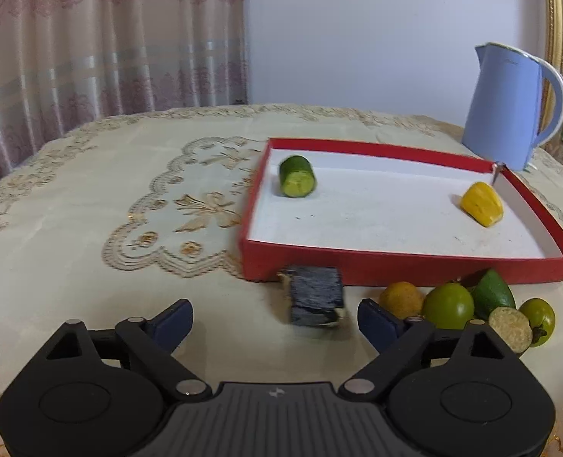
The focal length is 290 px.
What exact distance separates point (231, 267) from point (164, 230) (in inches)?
3.09

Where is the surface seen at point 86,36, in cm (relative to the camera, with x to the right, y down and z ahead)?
(-56.0, -56.0, 53.9)

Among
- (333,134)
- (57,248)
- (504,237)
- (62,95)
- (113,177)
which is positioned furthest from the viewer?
(62,95)

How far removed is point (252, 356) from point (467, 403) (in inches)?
4.62

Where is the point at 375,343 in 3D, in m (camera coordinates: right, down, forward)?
(0.040, 0.049, 0.109)

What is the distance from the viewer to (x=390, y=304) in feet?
0.51

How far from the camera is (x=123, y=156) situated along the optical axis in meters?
0.37

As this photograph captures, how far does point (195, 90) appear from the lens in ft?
3.46

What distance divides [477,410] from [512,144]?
544 millimetres

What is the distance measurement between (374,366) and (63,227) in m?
0.30

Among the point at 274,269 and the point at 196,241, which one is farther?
the point at 196,241

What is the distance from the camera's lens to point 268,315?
167 mm

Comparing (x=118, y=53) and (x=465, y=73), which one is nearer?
(x=118, y=53)

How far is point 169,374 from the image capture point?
0.209 feet

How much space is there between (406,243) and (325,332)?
4.39 inches

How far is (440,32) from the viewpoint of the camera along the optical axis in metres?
0.79

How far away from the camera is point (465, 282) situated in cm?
17.3

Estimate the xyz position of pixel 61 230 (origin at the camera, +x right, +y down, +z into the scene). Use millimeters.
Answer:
(-224, 0, 228)

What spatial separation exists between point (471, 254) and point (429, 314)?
11.0 cm

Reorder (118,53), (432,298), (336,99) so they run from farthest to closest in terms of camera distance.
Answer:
(336,99), (118,53), (432,298)

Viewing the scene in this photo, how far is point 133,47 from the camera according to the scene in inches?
27.86

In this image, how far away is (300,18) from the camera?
0.97 meters

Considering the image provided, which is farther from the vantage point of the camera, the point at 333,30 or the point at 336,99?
the point at 336,99
